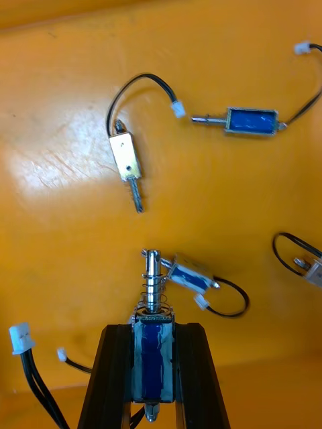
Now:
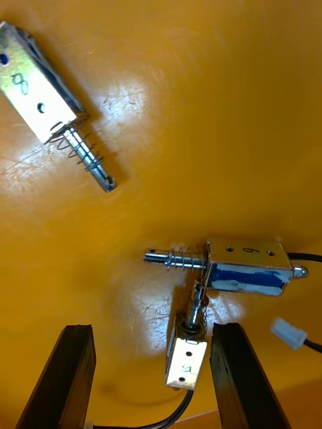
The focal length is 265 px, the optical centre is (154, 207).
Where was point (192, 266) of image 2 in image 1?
[164, 264]
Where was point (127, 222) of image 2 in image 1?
[138, 232]
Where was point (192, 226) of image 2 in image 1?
[170, 245]
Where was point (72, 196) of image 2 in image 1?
[117, 209]
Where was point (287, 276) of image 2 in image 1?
[209, 283]
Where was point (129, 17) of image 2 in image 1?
[176, 145]
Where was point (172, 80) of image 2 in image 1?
[184, 175]
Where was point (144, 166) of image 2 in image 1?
[158, 208]
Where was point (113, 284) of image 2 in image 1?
[116, 265]
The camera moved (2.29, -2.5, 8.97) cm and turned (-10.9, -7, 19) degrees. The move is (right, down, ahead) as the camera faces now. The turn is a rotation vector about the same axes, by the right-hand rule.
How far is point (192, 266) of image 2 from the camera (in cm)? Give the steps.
Match in image 1: (164, 264)
Lens distortion: small
Without the rotation = (164, 264) rotated by (10.9, 7, -19) degrees = (205, 202)
Parallax in y = 202 - 266 = -64 px
Pixels from centre = 202 - 207 = -5 px
Depth = (focal length * move down - pixels from centre * move ahead) / parallax = (265 * (-2.5) - (-5) * 8.97) / (-64) = (-662.5 - (-44.85)) / (-64) = -617.65 / (-64) = 9.7 cm
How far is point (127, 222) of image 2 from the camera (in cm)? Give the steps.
Match in image 1: (138, 232)
Lens distortion: small
Without the rotation = (138, 232) rotated by (10.9, 7, -19) degrees = (171, 181)
Parallax in x = 171 - 127 = 44 px
Pixels from centre = 171 - 154 = 17 px
Depth = (focal length * move right - pixels from centre * move ahead) / parallax = (265 * 2.29 - 17 * 8.97) / 44 = (606.85 - 152.49) / 44 = 454.36 / 44 = 10.3 cm
